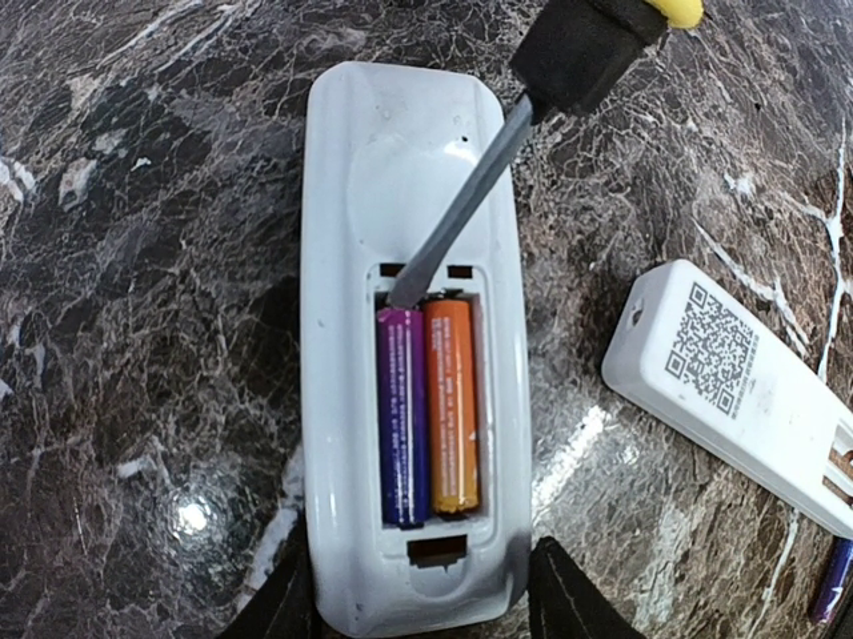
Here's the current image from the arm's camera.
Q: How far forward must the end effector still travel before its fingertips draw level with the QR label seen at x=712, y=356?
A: Still 2.3 cm.
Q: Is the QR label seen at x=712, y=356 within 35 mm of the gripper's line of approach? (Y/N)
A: N
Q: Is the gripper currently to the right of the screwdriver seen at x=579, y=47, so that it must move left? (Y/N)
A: N
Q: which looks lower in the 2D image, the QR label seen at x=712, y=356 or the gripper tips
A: The gripper tips are lower in the 2D image.
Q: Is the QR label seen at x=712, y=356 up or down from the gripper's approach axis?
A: Move up.
